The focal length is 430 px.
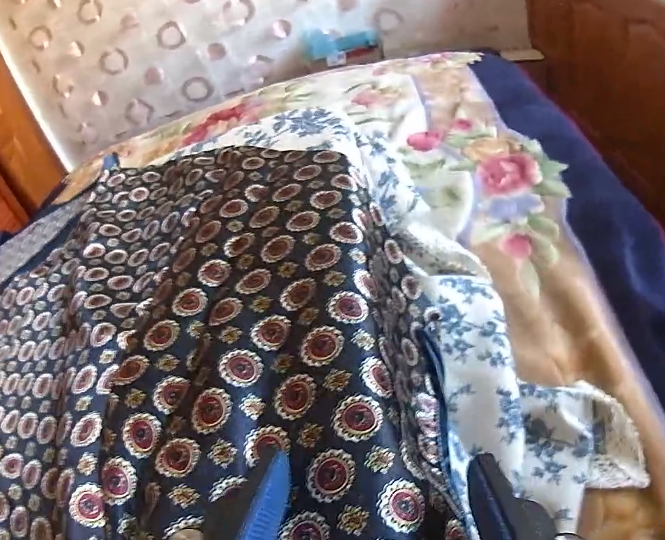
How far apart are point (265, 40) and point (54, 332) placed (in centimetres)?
193.4

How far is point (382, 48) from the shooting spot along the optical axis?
1.67 meters

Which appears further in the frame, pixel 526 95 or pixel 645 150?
pixel 645 150

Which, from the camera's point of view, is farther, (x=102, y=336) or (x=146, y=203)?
(x=146, y=203)

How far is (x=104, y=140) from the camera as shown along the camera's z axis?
6.705 feet

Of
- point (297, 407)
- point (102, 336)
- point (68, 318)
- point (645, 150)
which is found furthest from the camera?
point (645, 150)

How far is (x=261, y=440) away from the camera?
0.13 m

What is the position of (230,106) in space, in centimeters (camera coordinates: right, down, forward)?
(-32.7, -52.6, 127.0)

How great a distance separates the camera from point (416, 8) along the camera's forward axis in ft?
5.42

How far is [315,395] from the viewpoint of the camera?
13.5cm

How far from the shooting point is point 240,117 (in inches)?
45.72

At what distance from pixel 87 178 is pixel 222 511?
139.0cm

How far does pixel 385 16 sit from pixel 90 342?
195.8 centimetres

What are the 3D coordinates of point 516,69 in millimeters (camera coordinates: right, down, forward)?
(493, -593, 1045)

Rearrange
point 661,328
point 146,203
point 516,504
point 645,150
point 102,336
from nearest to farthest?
point 516,504, point 102,336, point 146,203, point 661,328, point 645,150

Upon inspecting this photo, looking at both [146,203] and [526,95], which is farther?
[526,95]

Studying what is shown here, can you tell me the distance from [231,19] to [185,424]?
203.1 cm

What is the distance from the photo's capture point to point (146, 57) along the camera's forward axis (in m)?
1.77

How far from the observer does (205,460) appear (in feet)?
0.41

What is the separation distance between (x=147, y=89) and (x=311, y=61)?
84.0cm

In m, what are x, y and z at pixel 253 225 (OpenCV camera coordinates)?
(-0.039, -0.023, 0.209)

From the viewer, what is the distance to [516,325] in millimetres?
439

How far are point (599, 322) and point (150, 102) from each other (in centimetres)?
216.6
